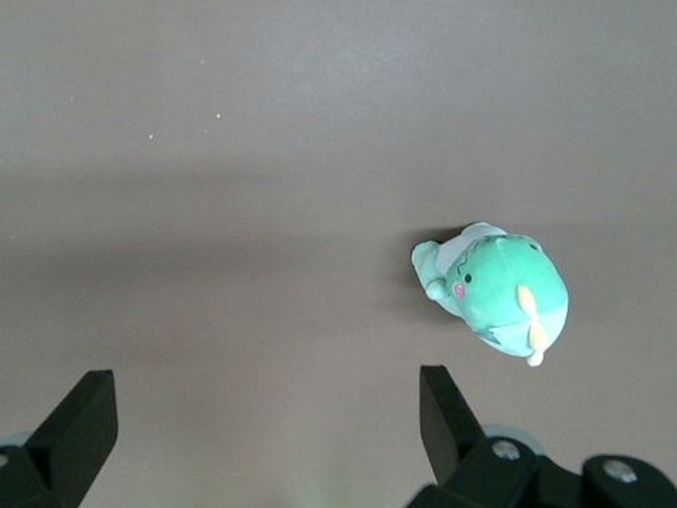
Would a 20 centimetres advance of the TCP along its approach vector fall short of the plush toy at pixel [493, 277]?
yep
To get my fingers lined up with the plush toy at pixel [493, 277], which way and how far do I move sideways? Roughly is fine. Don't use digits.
right eighteen centimetres
